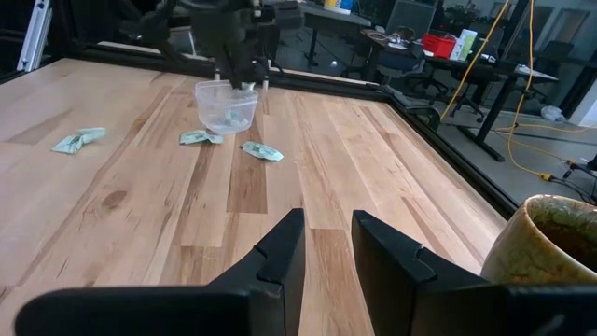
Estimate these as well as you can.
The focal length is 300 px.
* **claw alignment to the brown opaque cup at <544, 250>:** right 13 centimeters, down 5 centimeters
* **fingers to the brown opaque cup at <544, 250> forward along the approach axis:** 5 centimeters
